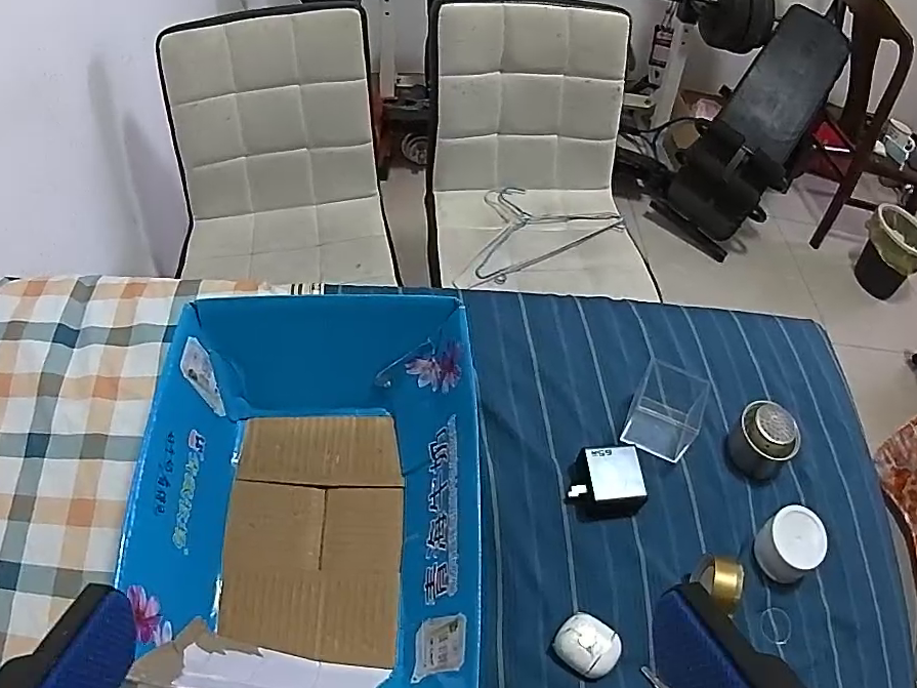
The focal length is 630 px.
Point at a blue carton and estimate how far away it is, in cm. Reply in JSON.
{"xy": [299, 538], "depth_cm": 53.8}
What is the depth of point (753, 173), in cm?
158.5
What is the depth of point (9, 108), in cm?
76.7
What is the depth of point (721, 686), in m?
0.08
